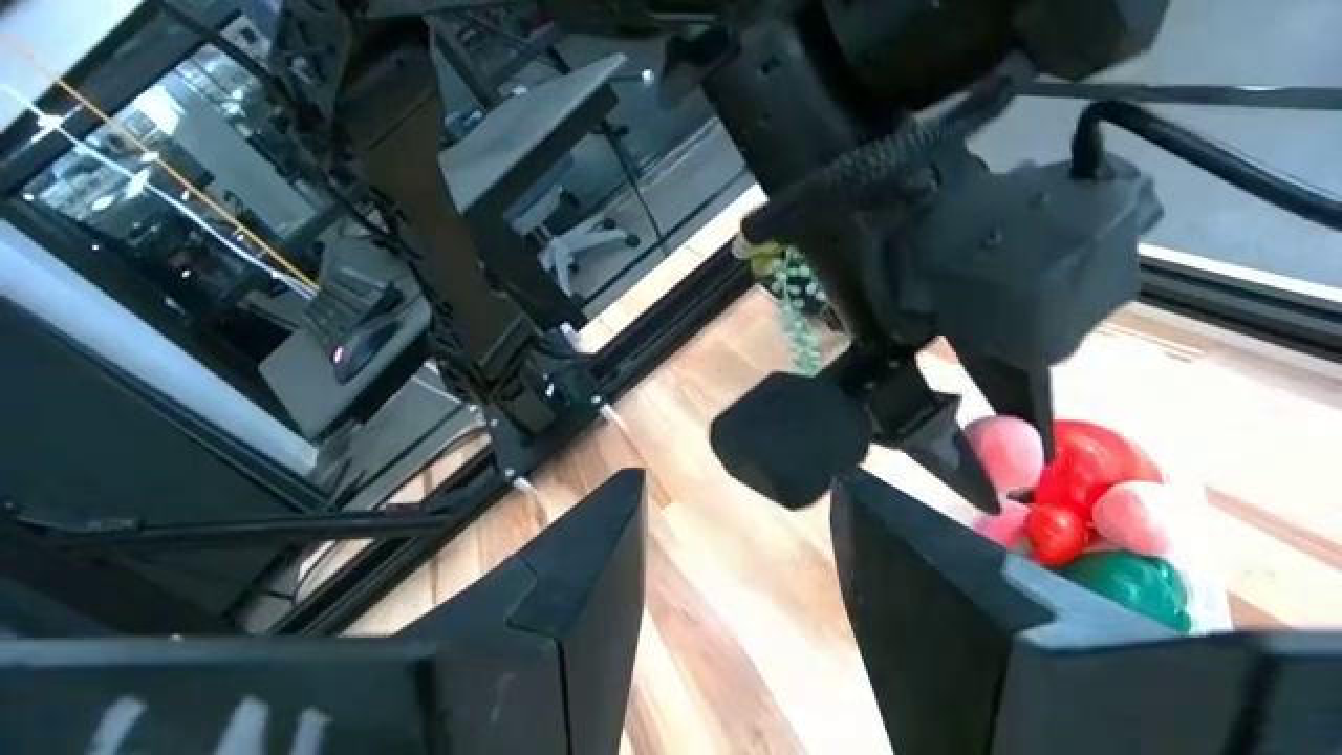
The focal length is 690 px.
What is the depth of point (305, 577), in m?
0.771
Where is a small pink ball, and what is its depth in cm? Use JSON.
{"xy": [1003, 437], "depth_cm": 26.8}
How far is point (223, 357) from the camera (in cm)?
334.0
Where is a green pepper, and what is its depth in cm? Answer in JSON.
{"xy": [1129, 577], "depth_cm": 27.2}
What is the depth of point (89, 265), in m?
3.001
